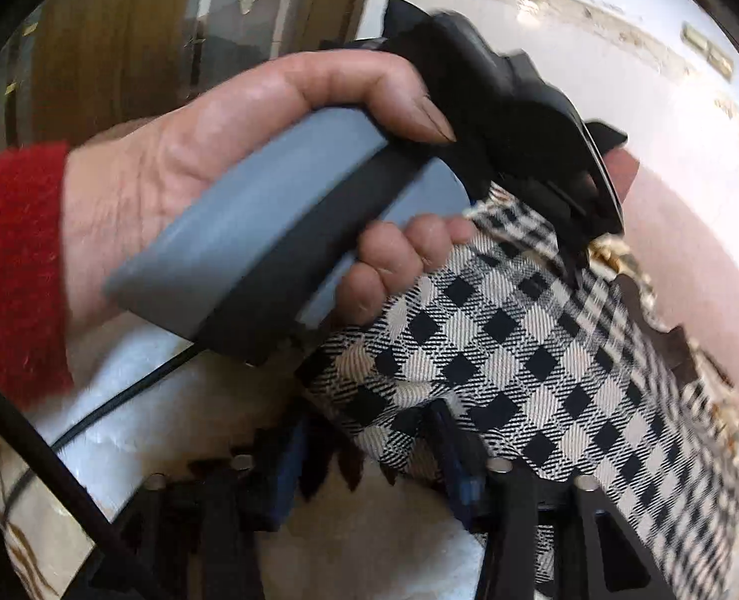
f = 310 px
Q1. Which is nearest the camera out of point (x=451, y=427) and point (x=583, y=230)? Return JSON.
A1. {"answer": "point (x=451, y=427)"}

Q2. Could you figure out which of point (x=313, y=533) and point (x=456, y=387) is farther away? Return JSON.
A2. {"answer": "point (x=456, y=387)"}

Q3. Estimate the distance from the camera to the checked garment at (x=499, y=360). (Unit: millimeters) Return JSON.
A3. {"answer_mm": 120}

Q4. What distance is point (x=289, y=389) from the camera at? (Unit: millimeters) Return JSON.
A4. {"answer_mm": 109}

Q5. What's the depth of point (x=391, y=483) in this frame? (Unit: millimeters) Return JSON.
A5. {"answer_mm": 90}

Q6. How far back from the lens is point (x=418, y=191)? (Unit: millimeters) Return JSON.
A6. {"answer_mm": 93}

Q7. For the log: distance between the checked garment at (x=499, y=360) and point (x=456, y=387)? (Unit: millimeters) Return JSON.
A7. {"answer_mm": 24}

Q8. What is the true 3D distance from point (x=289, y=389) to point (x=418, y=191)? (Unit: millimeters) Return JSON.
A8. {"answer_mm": 84}

